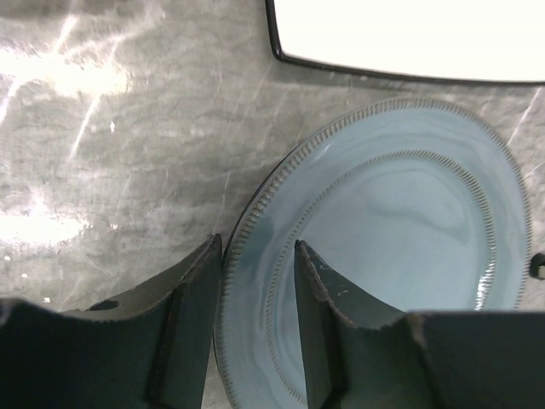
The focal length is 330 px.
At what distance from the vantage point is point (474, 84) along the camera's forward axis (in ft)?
0.697

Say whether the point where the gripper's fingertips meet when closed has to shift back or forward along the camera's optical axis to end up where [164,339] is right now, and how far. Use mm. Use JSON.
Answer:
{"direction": "back", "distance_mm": 75}

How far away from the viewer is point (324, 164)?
16.0 centimetres

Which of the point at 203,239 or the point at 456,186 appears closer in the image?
the point at 203,239

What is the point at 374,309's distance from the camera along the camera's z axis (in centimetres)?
7.4

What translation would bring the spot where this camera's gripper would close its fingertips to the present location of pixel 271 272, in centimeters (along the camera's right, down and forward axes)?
(0.6, 1.5, 1.7)

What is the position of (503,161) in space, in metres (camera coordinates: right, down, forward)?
(0.142, -0.028, 0.201)

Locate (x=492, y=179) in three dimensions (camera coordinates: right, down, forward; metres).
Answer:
(0.137, -0.017, 0.205)

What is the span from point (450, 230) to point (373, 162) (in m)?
0.082

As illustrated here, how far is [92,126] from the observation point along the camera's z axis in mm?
152

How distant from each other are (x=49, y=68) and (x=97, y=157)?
0.135ft

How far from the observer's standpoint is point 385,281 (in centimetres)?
20.9

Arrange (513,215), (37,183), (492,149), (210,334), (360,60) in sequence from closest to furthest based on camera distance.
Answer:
(210,334), (37,183), (360,60), (492,149), (513,215)

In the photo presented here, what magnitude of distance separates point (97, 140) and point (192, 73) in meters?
0.055

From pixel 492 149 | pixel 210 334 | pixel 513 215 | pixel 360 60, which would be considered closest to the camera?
pixel 210 334

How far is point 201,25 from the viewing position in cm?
16.1

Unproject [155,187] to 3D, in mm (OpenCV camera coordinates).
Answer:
(-58, -9, 167)

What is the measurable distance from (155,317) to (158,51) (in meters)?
0.133

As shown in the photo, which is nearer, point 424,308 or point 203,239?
point 203,239

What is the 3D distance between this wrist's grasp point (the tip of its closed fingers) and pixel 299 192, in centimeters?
3.3

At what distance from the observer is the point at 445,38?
0.642 feet

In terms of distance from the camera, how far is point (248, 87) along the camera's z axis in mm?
174

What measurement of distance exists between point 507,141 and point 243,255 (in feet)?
0.754

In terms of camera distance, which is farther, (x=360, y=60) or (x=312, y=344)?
(x=360, y=60)

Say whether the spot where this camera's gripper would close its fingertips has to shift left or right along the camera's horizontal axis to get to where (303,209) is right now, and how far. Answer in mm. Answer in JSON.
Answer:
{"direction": "right", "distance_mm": 22}

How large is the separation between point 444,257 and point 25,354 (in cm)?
23.2

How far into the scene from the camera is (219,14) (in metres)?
0.163
